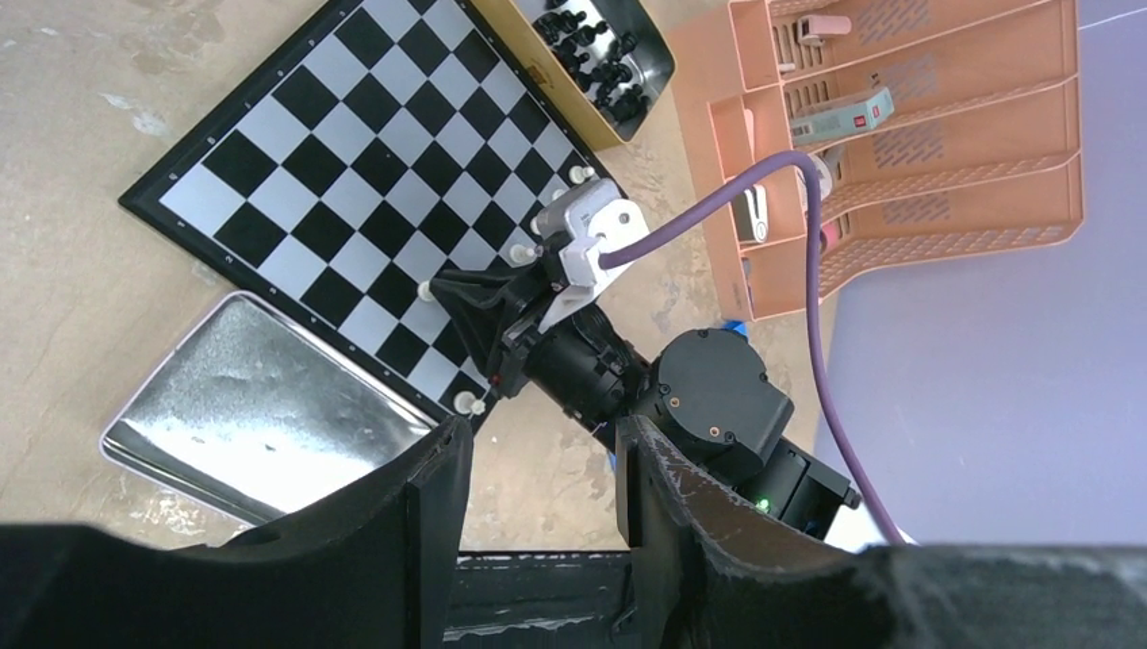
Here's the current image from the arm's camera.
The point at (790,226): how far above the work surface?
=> about 3.0 in
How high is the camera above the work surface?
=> about 17.3 in
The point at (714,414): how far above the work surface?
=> about 10.7 in
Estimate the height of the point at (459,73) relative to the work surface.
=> about 0.7 in
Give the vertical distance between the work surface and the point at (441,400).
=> about 0.6 in
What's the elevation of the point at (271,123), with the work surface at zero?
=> about 0.7 in
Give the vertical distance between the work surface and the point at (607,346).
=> about 7.3 in
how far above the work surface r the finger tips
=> about 12.6 in
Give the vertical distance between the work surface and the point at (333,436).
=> about 0.0 in
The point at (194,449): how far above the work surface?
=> about 0.0 in
